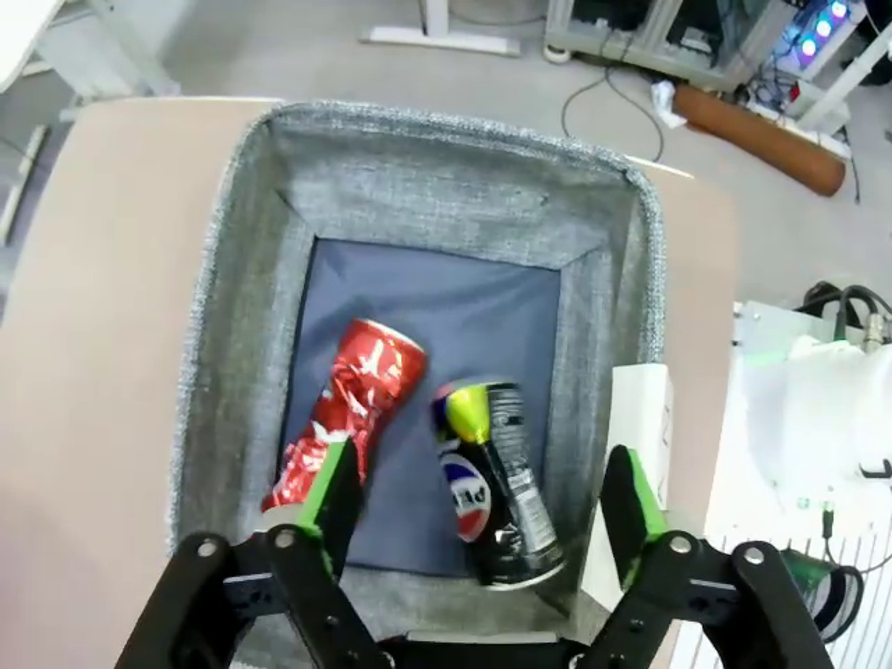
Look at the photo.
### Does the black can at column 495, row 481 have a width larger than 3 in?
no

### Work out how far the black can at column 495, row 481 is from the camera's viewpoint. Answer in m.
0.254 m

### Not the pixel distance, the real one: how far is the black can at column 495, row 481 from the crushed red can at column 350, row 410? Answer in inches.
3.3 in

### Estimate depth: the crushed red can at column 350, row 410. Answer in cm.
26.1 cm

